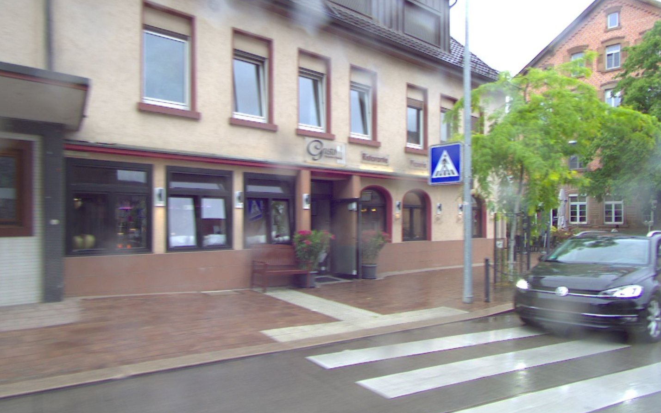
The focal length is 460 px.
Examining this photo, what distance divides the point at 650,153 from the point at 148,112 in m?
26.7

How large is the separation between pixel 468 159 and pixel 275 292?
5.77m

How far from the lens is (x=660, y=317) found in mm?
7684

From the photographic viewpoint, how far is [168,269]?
8.68m

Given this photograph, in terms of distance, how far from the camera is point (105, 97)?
810 centimetres

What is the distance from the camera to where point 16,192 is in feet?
22.4

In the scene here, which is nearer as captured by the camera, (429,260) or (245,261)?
(245,261)

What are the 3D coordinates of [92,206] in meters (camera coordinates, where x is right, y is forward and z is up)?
(-7.66, 14.15, -0.01)

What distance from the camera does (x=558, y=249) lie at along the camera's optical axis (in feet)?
22.0

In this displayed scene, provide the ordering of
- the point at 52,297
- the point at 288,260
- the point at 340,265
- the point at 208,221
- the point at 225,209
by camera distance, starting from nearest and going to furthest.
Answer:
the point at 52,297 → the point at 225,209 → the point at 288,260 → the point at 340,265 → the point at 208,221

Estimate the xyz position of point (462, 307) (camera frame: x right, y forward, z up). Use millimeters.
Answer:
(2318, 8251, -1731)

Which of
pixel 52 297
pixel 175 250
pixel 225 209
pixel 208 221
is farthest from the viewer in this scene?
pixel 208 221

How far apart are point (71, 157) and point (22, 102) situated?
139 cm

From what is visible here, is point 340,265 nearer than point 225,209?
No

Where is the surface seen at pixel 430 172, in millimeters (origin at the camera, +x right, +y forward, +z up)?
(2082, 9764, 694)

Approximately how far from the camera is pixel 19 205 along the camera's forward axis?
22.3 feet

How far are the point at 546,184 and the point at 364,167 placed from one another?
14.6 feet

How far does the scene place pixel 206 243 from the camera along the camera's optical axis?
943 cm

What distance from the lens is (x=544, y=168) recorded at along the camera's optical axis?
9.32 metres

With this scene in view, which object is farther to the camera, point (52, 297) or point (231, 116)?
point (231, 116)

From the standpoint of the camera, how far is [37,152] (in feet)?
23.0

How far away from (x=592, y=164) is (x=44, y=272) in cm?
3022

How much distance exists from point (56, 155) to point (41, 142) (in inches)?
10.9
